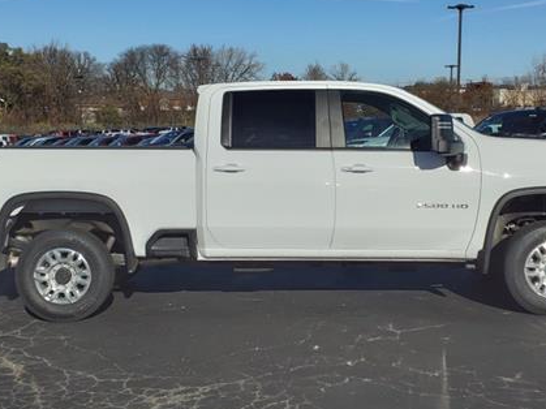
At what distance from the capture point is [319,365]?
16.0ft

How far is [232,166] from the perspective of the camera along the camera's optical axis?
5.74 m

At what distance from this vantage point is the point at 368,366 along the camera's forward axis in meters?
4.84

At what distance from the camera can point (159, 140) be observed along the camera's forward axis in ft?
90.0

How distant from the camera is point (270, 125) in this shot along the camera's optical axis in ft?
19.2

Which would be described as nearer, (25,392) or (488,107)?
(25,392)

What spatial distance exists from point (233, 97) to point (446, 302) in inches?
104

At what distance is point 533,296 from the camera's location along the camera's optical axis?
5.88 metres

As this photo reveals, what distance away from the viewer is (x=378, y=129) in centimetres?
594

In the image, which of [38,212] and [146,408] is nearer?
[146,408]

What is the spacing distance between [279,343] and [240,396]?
1025 millimetres

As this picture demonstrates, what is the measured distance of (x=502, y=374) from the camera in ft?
15.3

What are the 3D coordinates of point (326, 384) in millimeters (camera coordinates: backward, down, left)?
(-4518, 1138, -337)

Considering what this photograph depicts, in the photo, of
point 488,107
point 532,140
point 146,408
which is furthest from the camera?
point 488,107

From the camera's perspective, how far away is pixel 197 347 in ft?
17.4

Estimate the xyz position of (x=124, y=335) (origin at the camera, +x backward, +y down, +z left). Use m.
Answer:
(-5.63, 1.03, 1.17)

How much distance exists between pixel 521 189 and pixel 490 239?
1.55 feet

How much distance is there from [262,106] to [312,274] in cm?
239

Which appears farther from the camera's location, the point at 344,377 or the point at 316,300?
the point at 316,300

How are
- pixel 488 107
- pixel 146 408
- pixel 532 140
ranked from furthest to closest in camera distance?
1. pixel 488 107
2. pixel 532 140
3. pixel 146 408

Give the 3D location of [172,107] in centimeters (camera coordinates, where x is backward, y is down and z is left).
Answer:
(-6938, -950, 981)

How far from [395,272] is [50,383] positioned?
4133mm

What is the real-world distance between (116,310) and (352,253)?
7.09ft
